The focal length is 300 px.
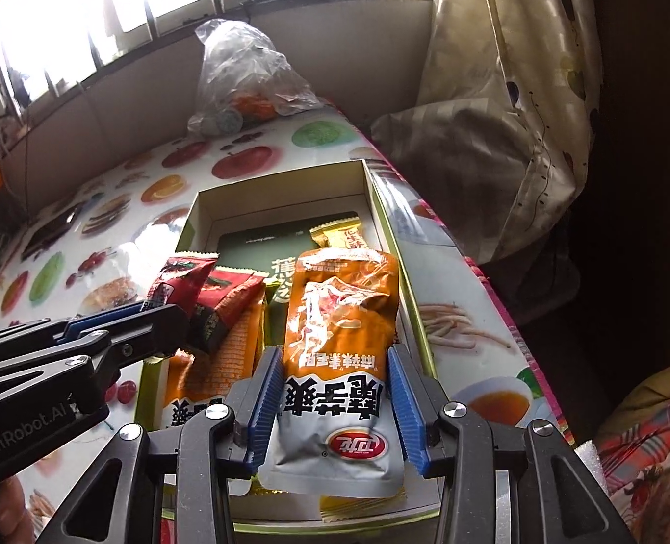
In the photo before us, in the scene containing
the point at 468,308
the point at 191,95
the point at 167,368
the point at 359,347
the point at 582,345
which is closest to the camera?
the point at 359,347

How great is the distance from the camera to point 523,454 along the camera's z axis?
0.197ft

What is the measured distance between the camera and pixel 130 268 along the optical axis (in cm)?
25.0

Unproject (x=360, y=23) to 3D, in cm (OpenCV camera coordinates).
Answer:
(5.2, -50.3, 45.7)

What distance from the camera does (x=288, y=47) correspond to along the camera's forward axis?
46.8 cm

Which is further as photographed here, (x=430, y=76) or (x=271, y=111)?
(x=430, y=76)

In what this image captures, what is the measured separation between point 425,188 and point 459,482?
54.5 cm

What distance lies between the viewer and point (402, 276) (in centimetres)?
15.8

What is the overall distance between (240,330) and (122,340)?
6.8 centimetres

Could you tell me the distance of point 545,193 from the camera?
40.2 centimetres

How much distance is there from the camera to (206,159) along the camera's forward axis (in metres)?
0.389

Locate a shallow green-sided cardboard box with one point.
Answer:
[380, 216]

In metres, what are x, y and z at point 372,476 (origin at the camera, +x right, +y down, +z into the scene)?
(0.013, 0.071, 0.087)

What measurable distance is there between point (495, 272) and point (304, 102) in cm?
43.9

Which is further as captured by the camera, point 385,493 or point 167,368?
point 167,368

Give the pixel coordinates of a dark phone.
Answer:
(48, 235)

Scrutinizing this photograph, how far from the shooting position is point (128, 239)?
0.933 ft

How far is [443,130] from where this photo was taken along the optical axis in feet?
1.550

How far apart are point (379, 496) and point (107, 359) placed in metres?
0.104
